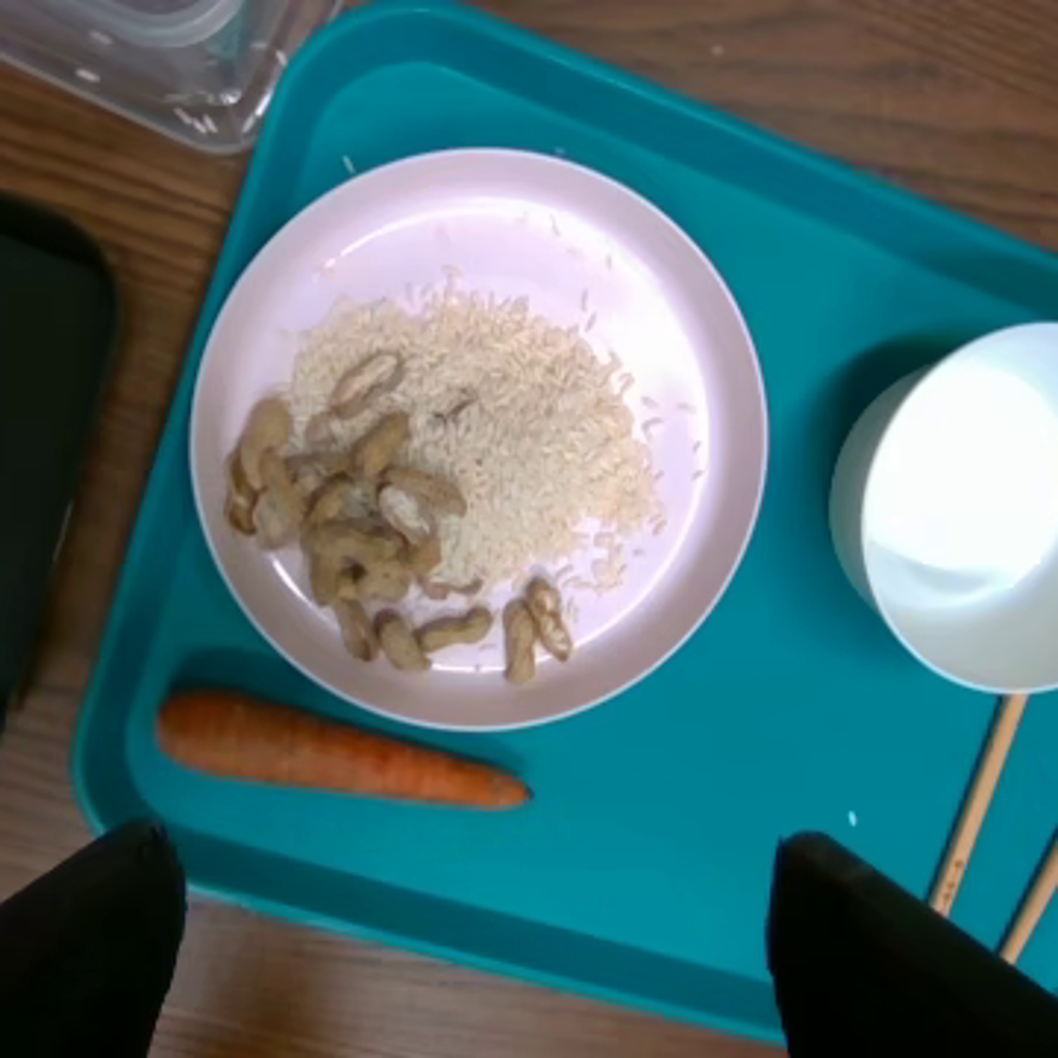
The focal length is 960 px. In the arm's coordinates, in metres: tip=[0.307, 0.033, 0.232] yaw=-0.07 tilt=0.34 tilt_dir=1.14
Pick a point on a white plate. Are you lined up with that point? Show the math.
White plate: pixel (498, 218)
Going straight down, the gripper lands at: (391, 549)
Gap right in the image ≈ 0.035 m
Gap up in the image ≈ 0.106 m
Image right, in the arm's axes = (cos(yaw), sin(yaw)) = (cos(-0.07), sin(-0.07)) = (0.998, -0.070)
Image up, in the arm's axes = (-sin(yaw), cos(yaw)) = (0.070, 0.998)
Move = gap right × image right + gap up × image up = 0.035 × (0.998, -0.070) + 0.106 × (0.070, 0.998) = (0.042, 0.103) m
New position = tip + move = (0.307, 0.033) + (0.042, 0.103) = (0.349, 0.136) m
Length of the move = √(0.042² + 0.103²) = 0.111 m
Lined up (within 0.02 m)? 0.111 ≥ 0.02, so no
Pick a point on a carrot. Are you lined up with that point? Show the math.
Carrot: pixel (230, 736)
Going straight down, the gripper lands at: (391, 549)
Gap right in the image ≈ -0.051 m
Gap up in the image ≈ -0.061 m
Image right, in the arm's axes = (cos(yaw), sin(yaw)) = (cos(-0.07), sin(-0.07)) = (0.998, -0.070)
Image up, in the arm's axes = (-sin(yaw), cos(yaw)) = (0.070, 0.998)
Move = gap right × image right + gap up × image up = -0.051 × (0.998, -0.070) + (-0.061) × (0.070, 0.998) = (-0.055, -0.057) m
New position = tip + move = (0.307, 0.033) + (-0.055, -0.057) = (0.252, -0.024) m
Length of the move = √((-0.055)² + (-0.057)²) = 0.079 m
Lined up (within 0.02 m)? 0.079 ≥ 0.02, so no
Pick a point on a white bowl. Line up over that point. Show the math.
White bowl: pixel (1015, 495)
Going straight down, the gripper lands at: (391, 549)
Gap right in the image ≈ 0.228 m
Gap up in the image ≈ 0.016 m
Image right, in the arm's axes = (cos(yaw), sin(yaw)) = (cos(-0.07), sin(-0.07)) = (0.998, -0.070)
Image up, in the arm's axes = (-sin(yaw), cos(yaw)) = (0.070, 0.998)
Move = gap right × image right + gap up × image up = 0.228 × (0.998, -0.070) + 0.016 × (0.070, 0.998) = (0.229, 0.000) m
New position = tip + move = (0.307, 0.033) + (0.229, 0.000) = (0.536, 0.033) m
Length of the move = √(0.229² + 0.000²) = 0.229 m
Lined up already (within 0.02 m)? 0.229 ≥ 0.02, so no
